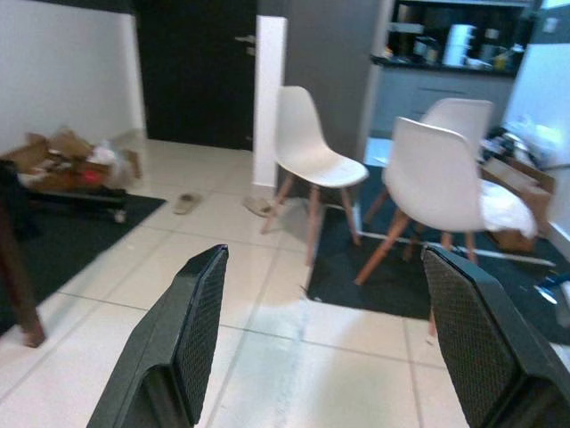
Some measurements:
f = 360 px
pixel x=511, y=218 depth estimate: 1077 mm
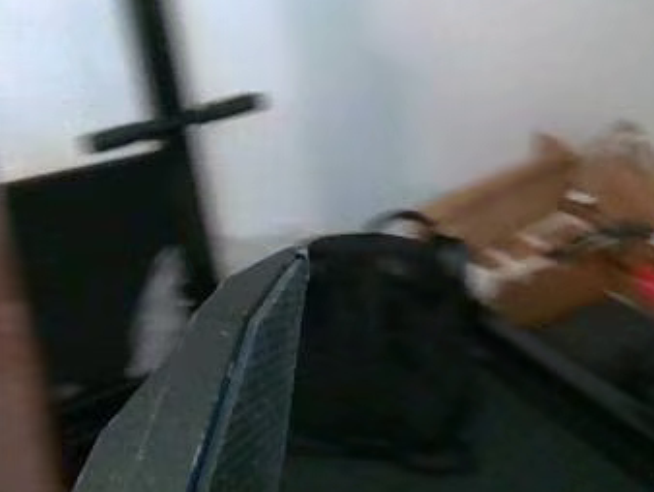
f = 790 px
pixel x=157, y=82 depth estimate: 1011 mm
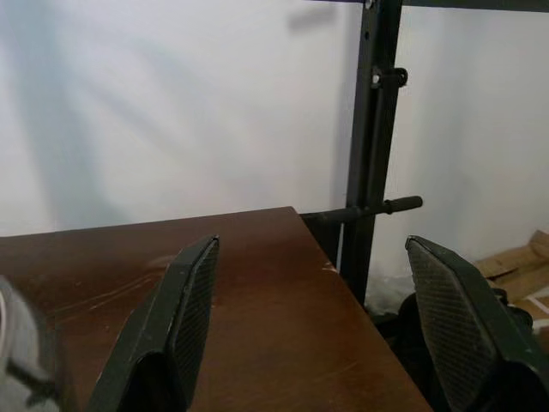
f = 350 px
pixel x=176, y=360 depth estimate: 70 mm
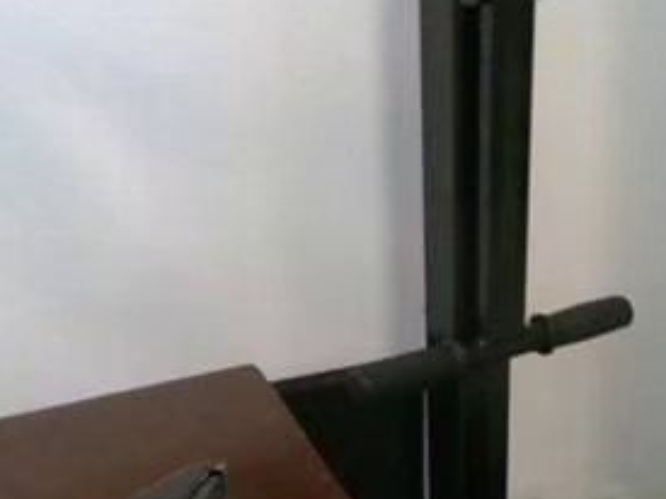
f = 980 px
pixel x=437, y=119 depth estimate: 688 mm
